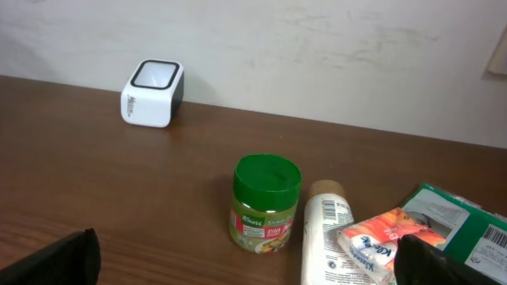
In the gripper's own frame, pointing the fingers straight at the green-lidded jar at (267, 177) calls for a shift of 2.5cm right and 7.9cm down.
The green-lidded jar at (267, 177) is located 19.2cm from the end effector's fingertips.
